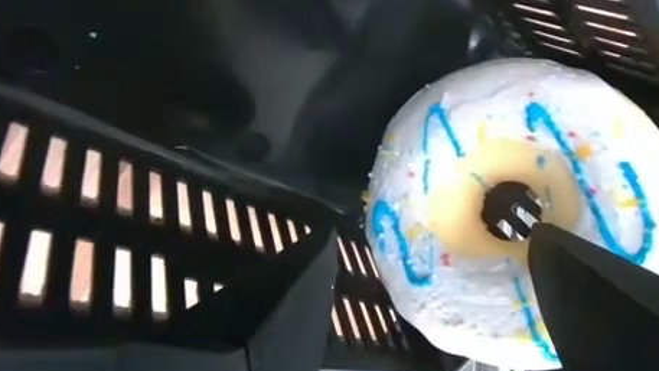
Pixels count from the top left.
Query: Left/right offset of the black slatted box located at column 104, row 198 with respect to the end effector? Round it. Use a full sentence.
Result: With respect to the gripper tips, the lateral displacement of the black slatted box located at column 104, row 198 is 7 cm left.
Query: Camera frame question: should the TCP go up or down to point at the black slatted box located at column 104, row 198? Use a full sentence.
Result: Going by the hand-eye camera, the hand must shift toward the black slatted box located at column 104, row 198 up.
